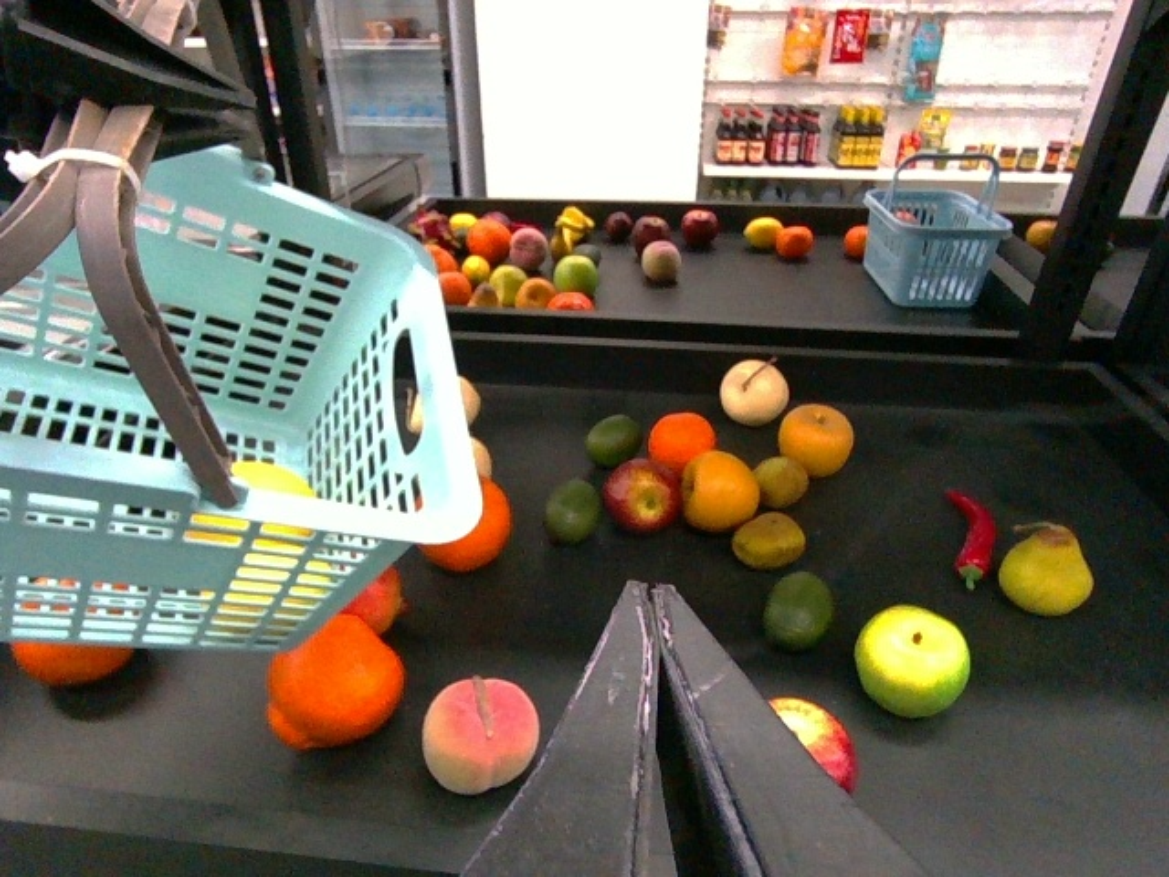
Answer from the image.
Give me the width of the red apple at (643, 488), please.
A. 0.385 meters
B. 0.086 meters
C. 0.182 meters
B.

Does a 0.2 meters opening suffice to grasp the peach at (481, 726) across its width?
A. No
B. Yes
B.

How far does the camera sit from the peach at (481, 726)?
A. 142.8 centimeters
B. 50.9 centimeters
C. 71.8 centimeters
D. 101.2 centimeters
B.

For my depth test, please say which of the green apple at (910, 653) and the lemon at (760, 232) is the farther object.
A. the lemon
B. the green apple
A.

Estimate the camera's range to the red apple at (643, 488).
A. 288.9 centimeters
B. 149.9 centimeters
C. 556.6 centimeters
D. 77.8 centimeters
D.

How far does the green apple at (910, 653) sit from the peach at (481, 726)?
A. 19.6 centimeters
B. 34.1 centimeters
B.

